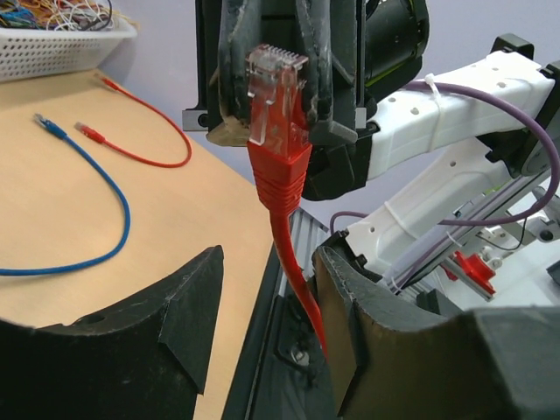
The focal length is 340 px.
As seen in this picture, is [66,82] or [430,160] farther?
[430,160]

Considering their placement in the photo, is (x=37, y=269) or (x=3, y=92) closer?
(x=37, y=269)

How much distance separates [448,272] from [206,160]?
3.580 ft

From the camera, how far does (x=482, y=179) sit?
14.74 inches

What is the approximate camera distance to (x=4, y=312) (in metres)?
0.282

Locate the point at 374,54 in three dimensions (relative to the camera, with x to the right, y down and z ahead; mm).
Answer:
(57, -99, 210)

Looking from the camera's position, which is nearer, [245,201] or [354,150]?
[354,150]

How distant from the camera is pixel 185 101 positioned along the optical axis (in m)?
0.702

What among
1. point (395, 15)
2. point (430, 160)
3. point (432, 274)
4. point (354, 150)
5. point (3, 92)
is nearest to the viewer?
point (395, 15)

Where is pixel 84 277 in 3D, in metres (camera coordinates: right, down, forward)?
(-0.203, 0.064, 0.347)

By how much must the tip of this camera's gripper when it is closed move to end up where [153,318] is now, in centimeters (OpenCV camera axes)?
(-2.3, 0.6, -7.4)

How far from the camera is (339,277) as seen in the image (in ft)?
0.339

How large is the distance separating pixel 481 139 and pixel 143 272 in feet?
1.341

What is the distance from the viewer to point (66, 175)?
0.428 meters

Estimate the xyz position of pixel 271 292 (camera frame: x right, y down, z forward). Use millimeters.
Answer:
(-17, 118, 523)

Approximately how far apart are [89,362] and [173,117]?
73.3cm

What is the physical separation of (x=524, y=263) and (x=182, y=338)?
2783 millimetres

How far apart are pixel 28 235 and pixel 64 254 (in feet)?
0.122

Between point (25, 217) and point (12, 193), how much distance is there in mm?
35

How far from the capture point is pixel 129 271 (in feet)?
1.272

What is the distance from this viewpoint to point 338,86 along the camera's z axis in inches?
5.13

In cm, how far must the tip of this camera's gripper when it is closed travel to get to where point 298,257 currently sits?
49.2

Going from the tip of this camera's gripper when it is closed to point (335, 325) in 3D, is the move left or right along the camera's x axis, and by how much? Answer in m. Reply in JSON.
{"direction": "right", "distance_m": 0.021}

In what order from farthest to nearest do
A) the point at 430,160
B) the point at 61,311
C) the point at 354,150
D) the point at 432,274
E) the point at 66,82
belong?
1. the point at 432,274
2. the point at 430,160
3. the point at 66,82
4. the point at 61,311
5. the point at 354,150

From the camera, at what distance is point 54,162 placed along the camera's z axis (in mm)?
430

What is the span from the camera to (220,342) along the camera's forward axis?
39.9 centimetres

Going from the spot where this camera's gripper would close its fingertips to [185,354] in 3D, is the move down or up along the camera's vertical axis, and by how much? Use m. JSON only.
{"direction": "down", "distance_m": 0.023}
